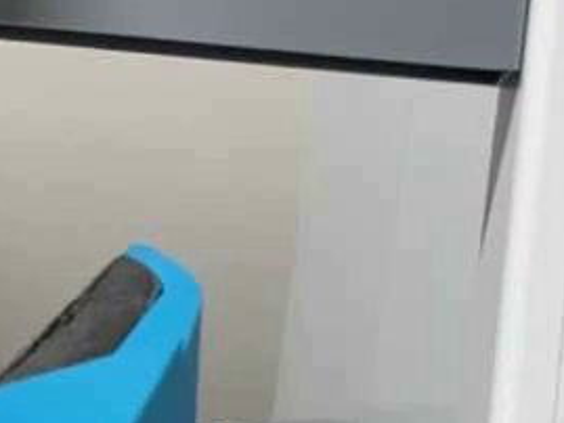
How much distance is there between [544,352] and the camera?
0.17 m

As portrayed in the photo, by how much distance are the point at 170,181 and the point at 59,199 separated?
0.373ft

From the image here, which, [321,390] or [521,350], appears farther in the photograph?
[321,390]

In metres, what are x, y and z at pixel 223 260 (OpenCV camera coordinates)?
(-0.055, 0.047, 0.859)

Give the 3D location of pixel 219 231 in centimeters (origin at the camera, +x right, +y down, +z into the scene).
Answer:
(-5.9, 1.9, 85.6)

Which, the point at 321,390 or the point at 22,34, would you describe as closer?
the point at 22,34

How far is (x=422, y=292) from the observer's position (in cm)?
30.6

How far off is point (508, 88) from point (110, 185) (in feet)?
2.32

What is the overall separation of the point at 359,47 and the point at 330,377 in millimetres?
250

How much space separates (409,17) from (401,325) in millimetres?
165

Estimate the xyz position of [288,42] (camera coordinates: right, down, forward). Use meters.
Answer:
(0.001, -0.033, 0.180)

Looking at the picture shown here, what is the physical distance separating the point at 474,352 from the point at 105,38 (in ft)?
0.32

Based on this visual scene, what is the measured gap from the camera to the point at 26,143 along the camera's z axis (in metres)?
0.86

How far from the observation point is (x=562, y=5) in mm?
171

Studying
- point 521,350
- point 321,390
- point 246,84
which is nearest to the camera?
point 521,350

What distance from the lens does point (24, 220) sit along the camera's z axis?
880mm

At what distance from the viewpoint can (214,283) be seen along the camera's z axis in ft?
2.83

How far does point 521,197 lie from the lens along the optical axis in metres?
0.17

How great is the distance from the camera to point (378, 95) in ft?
1.17

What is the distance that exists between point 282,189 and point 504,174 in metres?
0.67

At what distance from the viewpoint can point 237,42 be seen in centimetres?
18.0

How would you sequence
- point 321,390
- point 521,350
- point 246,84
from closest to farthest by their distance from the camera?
1. point 521,350
2. point 321,390
3. point 246,84
